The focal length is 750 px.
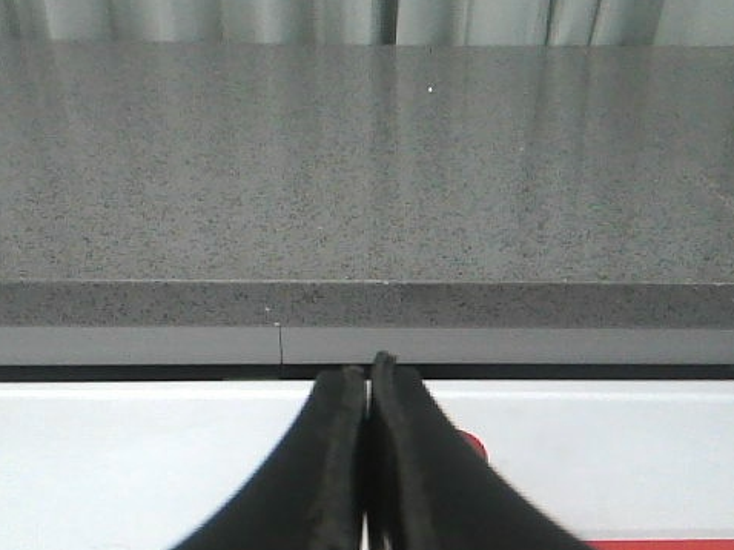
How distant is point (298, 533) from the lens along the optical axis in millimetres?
74

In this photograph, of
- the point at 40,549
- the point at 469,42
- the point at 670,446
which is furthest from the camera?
the point at 469,42

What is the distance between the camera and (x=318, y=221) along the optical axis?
24.52 inches

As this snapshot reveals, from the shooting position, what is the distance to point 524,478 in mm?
519

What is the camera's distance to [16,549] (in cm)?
47.1

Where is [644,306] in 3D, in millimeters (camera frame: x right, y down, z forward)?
(203, 23, 555)

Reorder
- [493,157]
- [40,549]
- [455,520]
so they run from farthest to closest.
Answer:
1. [493,157]
2. [40,549]
3. [455,520]

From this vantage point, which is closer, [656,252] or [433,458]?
[433,458]

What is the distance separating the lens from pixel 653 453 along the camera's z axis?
538mm

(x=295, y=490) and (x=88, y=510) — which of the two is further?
(x=88, y=510)

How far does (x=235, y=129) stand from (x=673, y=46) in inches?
26.48

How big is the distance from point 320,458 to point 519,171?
64.6cm

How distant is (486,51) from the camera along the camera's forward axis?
1.069 meters

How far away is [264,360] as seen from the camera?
597 mm

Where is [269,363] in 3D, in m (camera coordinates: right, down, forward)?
(-0.077, 0.070, 0.599)

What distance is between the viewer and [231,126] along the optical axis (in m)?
0.809

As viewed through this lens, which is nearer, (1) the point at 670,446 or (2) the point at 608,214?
(1) the point at 670,446

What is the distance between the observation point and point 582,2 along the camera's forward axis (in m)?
1.062

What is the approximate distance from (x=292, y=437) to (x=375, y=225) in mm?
523

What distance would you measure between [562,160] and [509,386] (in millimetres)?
252

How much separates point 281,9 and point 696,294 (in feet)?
2.453

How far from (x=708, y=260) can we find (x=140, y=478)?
43.9cm

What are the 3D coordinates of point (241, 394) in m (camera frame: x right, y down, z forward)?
(-0.097, 0.092, 0.588)
